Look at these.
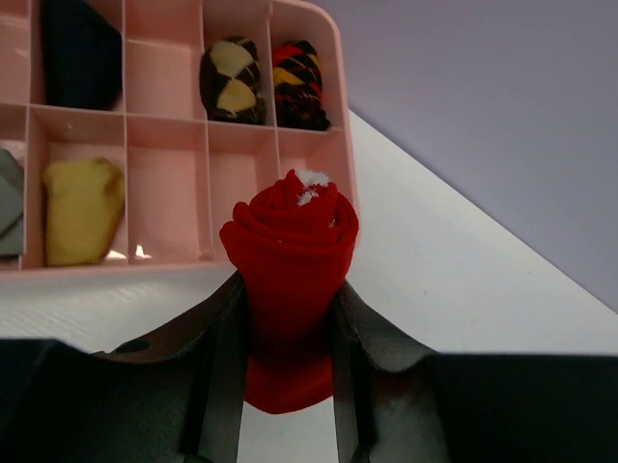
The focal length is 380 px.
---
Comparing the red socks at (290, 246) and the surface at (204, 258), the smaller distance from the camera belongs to the red socks at (290, 246).
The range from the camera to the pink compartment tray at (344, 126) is 339 mm.
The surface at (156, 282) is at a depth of 331 mm.
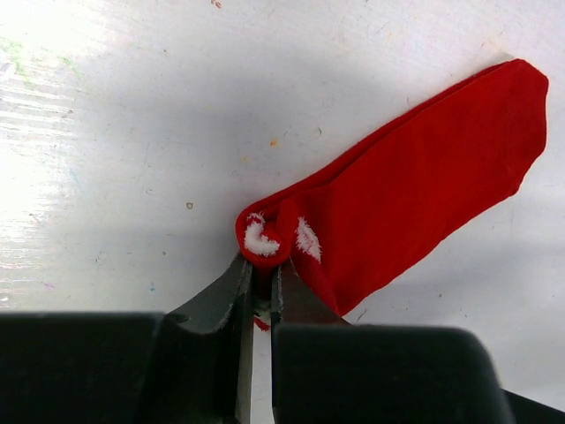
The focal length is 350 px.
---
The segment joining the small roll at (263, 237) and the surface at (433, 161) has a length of 100 mm.
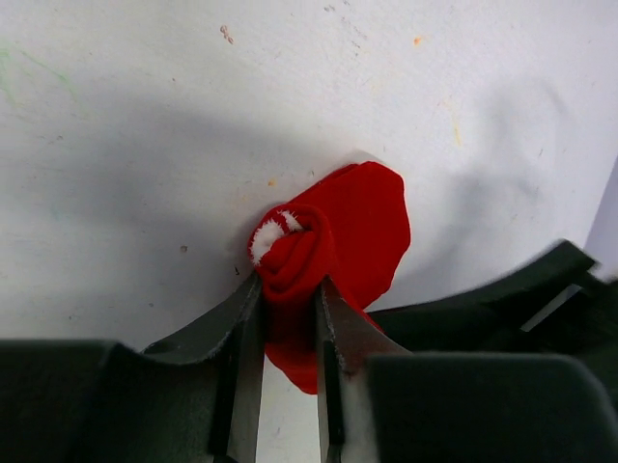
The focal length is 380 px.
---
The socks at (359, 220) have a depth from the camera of 179 mm.
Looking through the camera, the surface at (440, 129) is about 225 mm away.
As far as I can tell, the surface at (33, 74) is 98 mm from the camera.
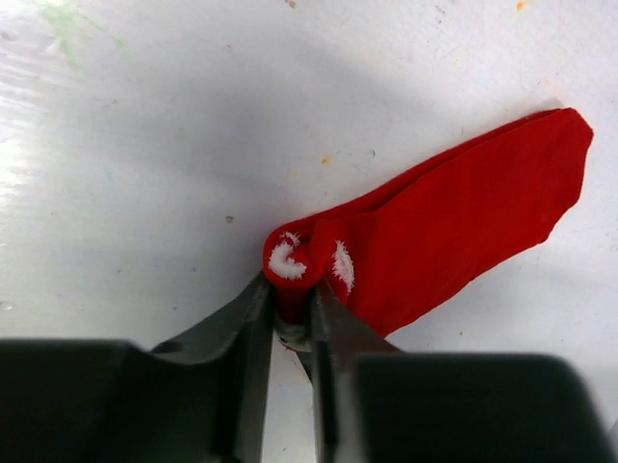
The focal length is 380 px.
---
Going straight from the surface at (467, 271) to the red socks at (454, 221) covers 35 mm.
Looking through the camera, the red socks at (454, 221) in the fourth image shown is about 183 mm away.
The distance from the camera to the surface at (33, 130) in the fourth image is 103 mm.
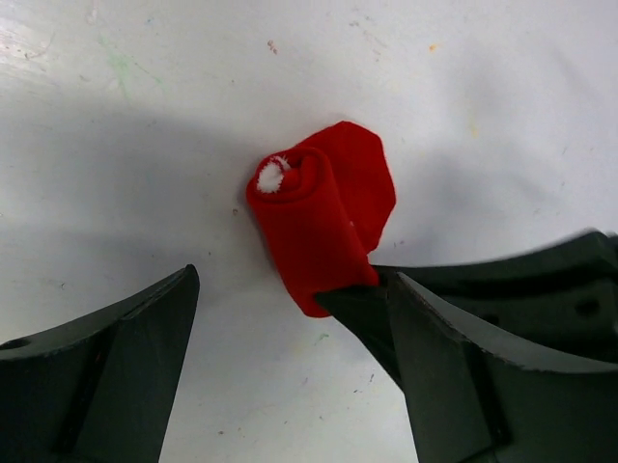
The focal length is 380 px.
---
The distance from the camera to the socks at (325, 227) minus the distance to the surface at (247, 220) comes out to -24 mm.
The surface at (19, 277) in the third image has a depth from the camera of 108 mm.
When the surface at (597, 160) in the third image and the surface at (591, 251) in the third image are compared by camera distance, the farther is the surface at (591, 251) in the third image.
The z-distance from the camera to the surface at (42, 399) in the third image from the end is 31 mm.
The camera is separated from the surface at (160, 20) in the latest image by 141 mm.
